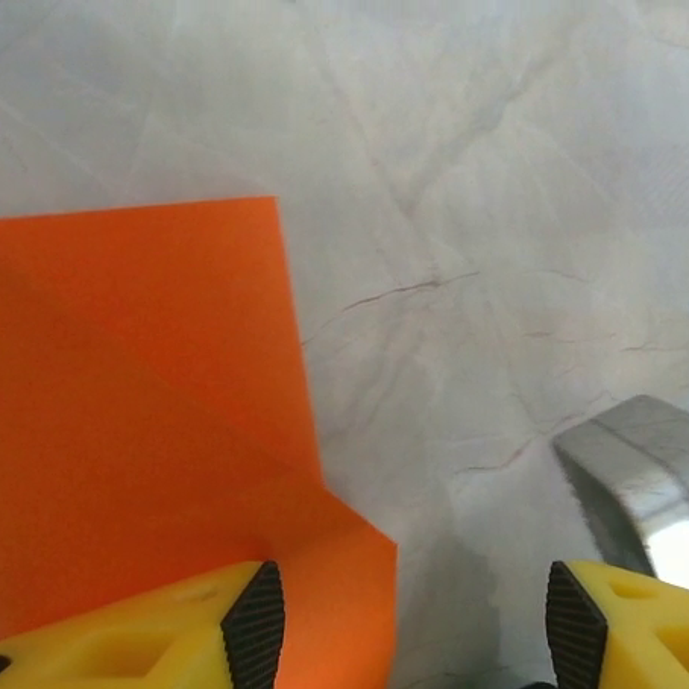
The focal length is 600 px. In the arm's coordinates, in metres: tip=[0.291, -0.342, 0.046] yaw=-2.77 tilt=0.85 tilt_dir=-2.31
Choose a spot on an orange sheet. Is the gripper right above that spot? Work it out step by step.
Orange sheet: pixel (125, 443)
Where the gripper would land: (322, 549)
Error right in the picture ≈ -0.034 m
Error up in the picture ≈ 0.026 m
Picture right, in the arm's axes = (cos(yaw), sin(yaw)) = (cos(-2.77), sin(-2.77)) = (-0.932, -0.363)
Picture up, in the arm's axes = (-sin(yaw), cos(yaw)) = (0.363, -0.932)
Move = error right × picture right + error up × picture up = -0.034 × (-0.932, -0.363) + 0.026 × (0.363, -0.932) = (0.041, -0.012) m
Goal = tip + move = (0.291, -0.342) + (0.041, -0.012) = (0.332, -0.354) m
Distance to move = √(0.041² + (-0.012)²) = 0.043 m
Lined up (within 0.02 m)? 0.043 ≥ 0.02, so no
